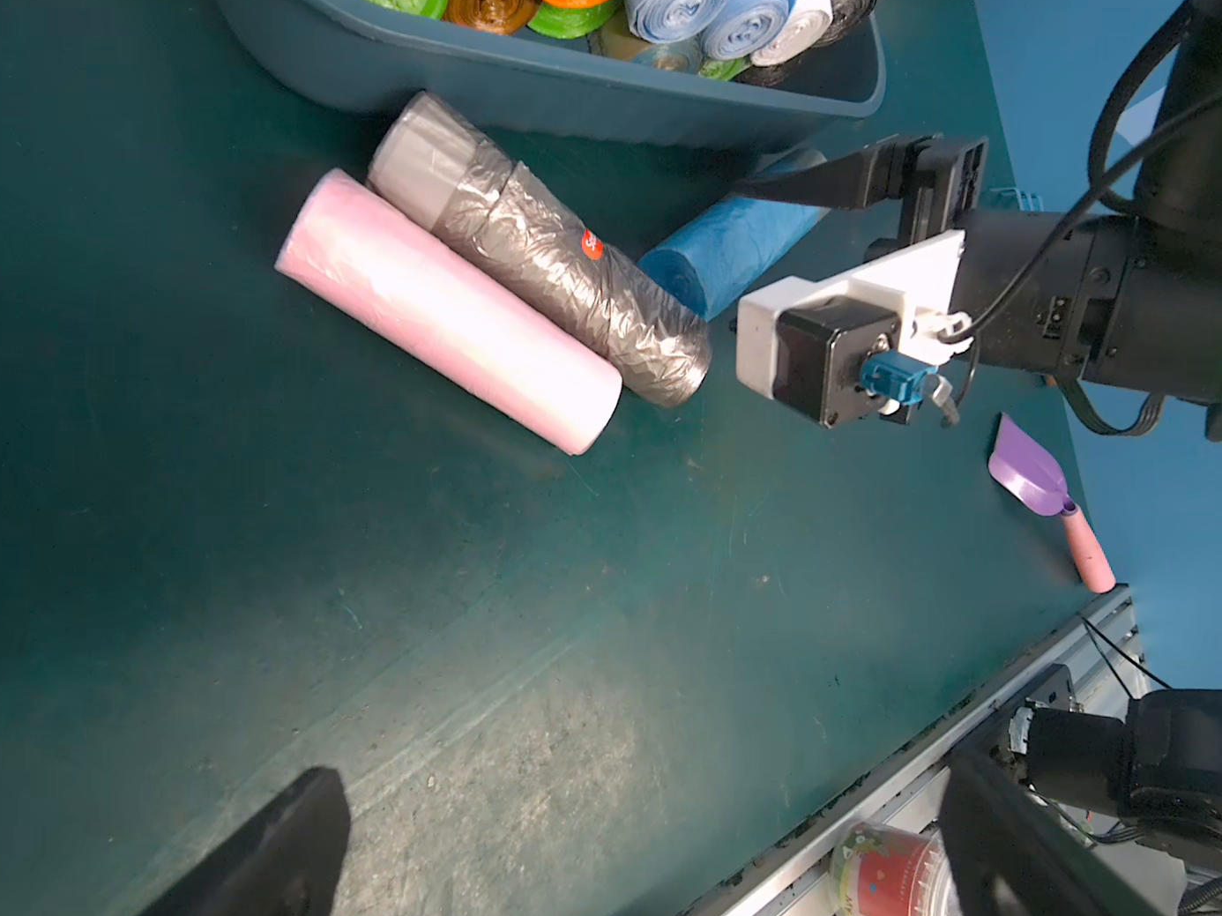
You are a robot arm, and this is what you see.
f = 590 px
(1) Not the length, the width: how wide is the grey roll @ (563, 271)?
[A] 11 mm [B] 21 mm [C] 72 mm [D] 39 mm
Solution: [D]
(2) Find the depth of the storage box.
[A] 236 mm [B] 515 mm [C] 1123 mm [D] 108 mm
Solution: [A]
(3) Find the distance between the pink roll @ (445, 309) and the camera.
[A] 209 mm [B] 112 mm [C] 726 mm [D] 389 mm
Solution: [A]
